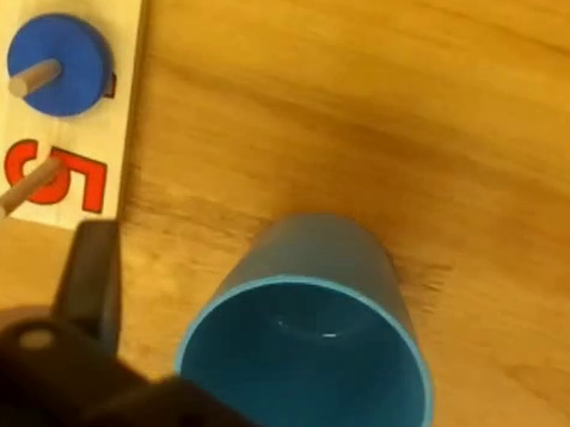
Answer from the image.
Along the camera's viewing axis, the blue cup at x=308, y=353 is 34.4 cm out.
